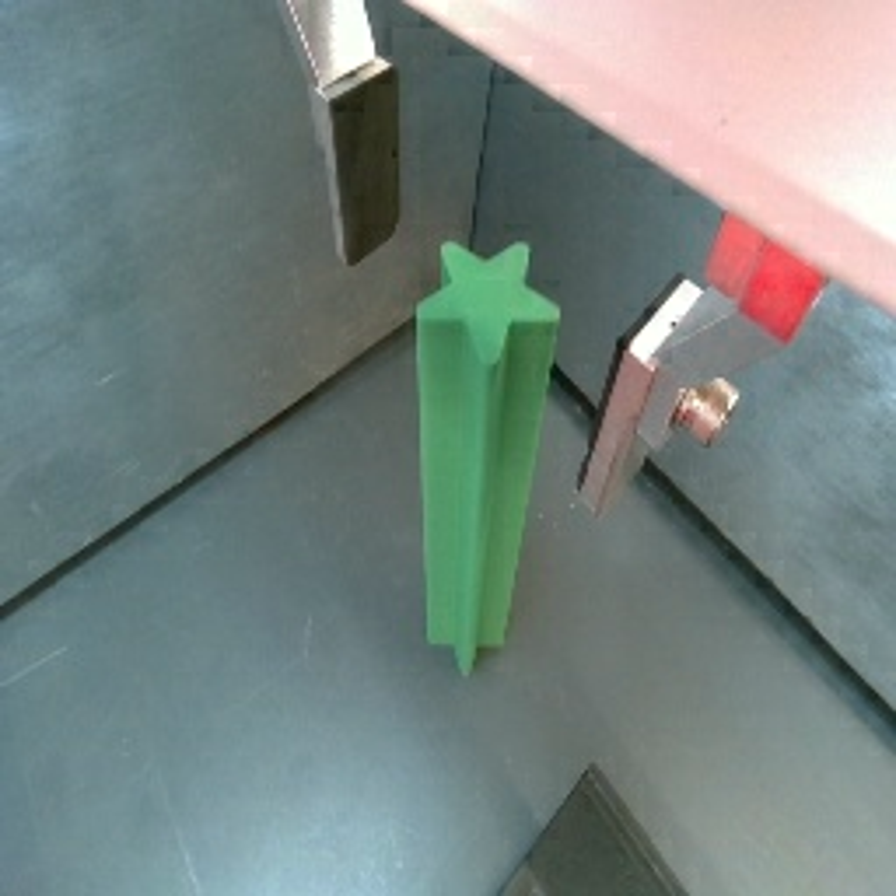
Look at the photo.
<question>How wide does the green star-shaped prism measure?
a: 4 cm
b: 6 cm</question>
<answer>a</answer>
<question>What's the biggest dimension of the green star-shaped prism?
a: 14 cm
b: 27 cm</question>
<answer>a</answer>
